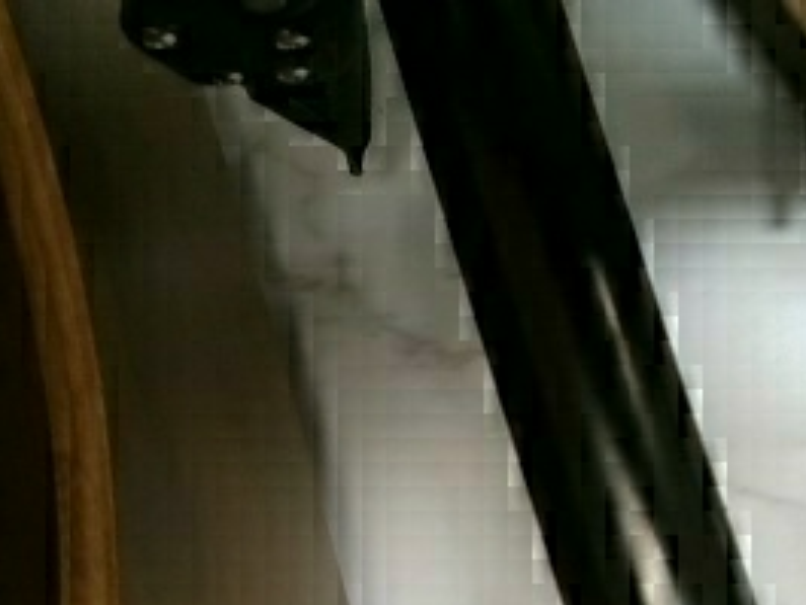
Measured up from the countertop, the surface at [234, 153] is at 0.000 m.
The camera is 0.192 m above the countertop.
